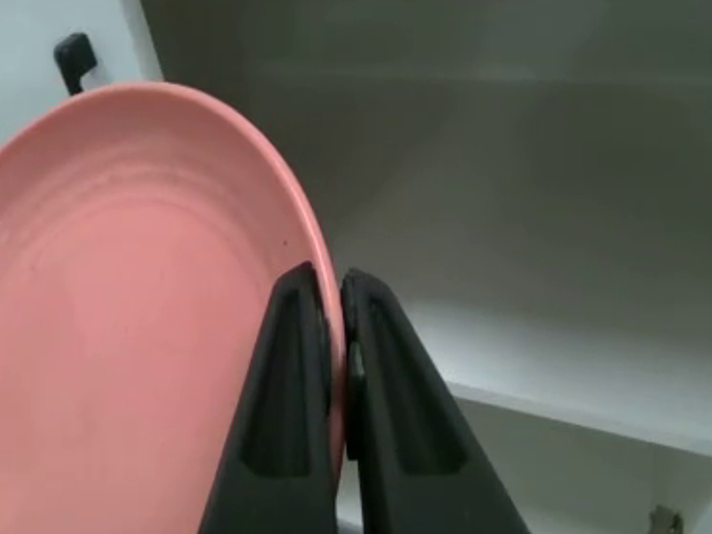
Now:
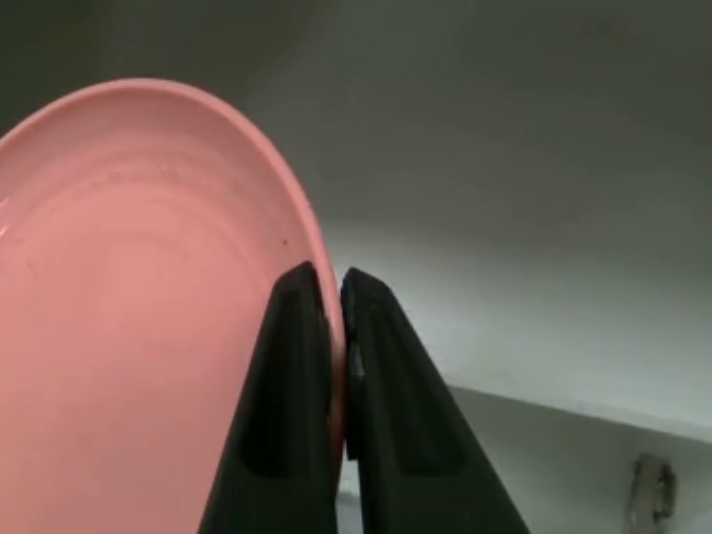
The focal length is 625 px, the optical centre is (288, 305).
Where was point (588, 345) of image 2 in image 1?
[604, 380]
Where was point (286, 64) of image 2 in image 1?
[388, 194]
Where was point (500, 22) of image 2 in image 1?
[542, 177]
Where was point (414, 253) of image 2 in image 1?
[481, 318]
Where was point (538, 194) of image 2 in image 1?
[569, 285]
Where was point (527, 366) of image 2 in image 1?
[561, 392]
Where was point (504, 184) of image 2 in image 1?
[545, 278]
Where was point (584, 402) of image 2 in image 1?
[602, 417]
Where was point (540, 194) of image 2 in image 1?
[571, 285]
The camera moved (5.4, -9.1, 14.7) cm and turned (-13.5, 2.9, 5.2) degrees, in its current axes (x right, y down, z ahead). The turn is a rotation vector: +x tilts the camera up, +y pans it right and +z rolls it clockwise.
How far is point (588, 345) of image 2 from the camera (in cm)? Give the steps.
Match in image 1: (604, 380)
Lens distortion: small
With the camera's turn undone = (604, 380) rotated by (13.5, -2.9, -5.2) degrees = (565, 205)
Shift in y = 205 - 345 = -140 px
Pixels from centre = 205 - 305 = -100 px
Depth = (focal length * move down - pixels from centre * move ahead) / shift = (625 * (-9.1) - (-100) * 14.7) / (-140) = (-5687.5 - (-1470)) / (-140) = -4217.5 / (-140) = 30.1 cm
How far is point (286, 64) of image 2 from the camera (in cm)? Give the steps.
Match in image 1: (388, 194)
Lens distortion: small
With the camera's turn undone = (388, 194) rotated by (13.5, -2.9, -5.2) degrees = (344, 26)
Shift in x = 344 - 286 = 58 px
Pixels from centre = 344 - 288 = 56 px
Depth = (focal length * move right - pixels from centre * move ahead) / shift = (625 * 5.4 - 56 * 14.7) / 58 = (3375 - 823.2) / 58 = 2551.8 / 58 = 44.0 cm
